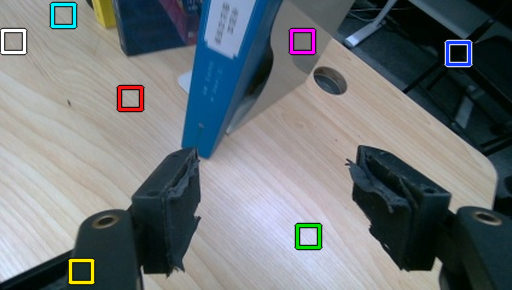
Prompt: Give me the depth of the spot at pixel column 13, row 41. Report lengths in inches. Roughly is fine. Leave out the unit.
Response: 10

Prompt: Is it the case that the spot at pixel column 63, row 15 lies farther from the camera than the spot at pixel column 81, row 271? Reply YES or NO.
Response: YES

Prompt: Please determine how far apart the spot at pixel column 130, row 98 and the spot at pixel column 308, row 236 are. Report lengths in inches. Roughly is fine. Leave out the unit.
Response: 8

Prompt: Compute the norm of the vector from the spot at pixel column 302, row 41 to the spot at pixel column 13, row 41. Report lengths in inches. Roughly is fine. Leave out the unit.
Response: 10

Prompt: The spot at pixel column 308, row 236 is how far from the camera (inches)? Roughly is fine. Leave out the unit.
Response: 9

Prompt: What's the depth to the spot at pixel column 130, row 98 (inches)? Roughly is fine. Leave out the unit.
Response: 10

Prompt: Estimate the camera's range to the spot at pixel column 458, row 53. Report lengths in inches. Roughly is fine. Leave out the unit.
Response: 42

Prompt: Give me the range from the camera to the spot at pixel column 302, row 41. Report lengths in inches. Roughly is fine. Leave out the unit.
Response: 9

